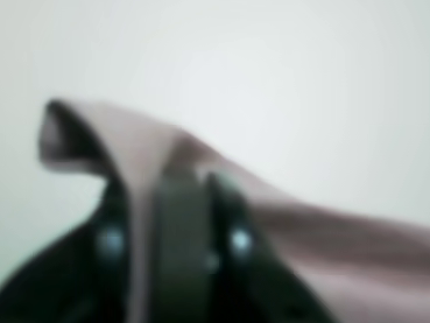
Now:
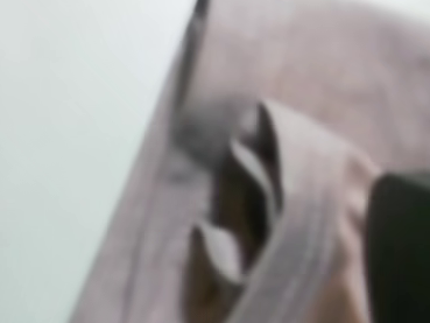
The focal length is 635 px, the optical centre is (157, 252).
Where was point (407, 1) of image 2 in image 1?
hidden
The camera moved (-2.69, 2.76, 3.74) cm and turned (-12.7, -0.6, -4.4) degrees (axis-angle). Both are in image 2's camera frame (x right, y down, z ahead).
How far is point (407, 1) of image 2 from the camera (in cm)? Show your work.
Same point in image 1: hidden, so can't triangulate
Depth ≈ 14.5 cm
